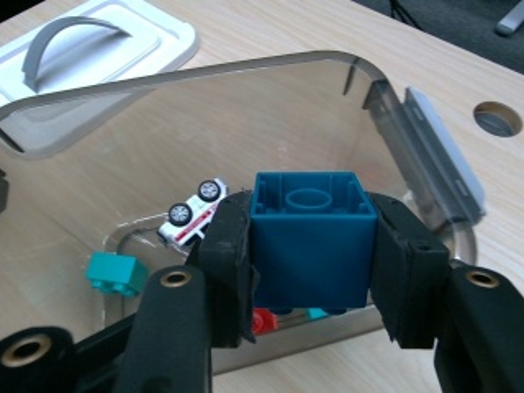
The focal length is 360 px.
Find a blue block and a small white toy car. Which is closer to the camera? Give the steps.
Blue block: at (313, 215), depth ≈ 8.8 cm
Small white toy car: at (190, 215), depth ≈ 25.6 cm
Comparison: 8.8 < 25.6
Closer: blue block
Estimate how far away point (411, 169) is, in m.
0.18
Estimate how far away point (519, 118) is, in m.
0.37
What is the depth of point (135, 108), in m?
0.23
